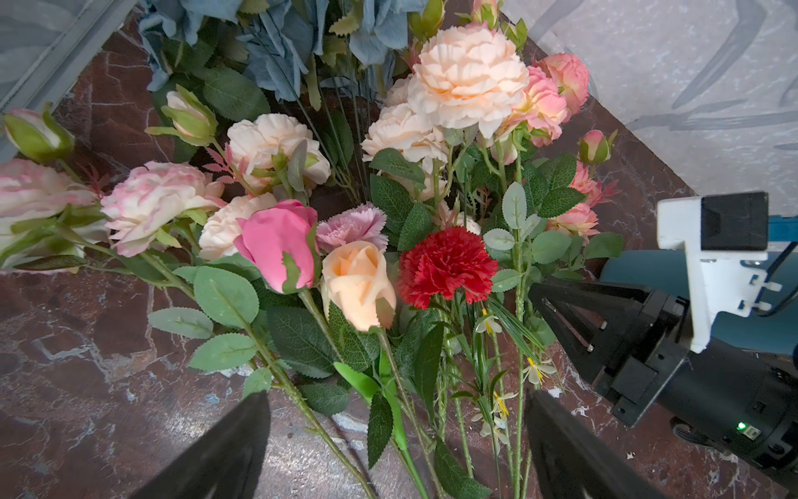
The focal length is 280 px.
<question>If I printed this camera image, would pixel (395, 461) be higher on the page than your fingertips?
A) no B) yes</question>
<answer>A)</answer>
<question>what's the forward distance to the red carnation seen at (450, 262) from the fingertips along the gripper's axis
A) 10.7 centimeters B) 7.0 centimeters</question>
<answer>A)</answer>
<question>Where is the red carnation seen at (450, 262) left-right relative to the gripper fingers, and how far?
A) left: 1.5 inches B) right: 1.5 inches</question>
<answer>B)</answer>
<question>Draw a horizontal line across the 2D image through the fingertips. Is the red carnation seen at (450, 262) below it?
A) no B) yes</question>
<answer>A)</answer>
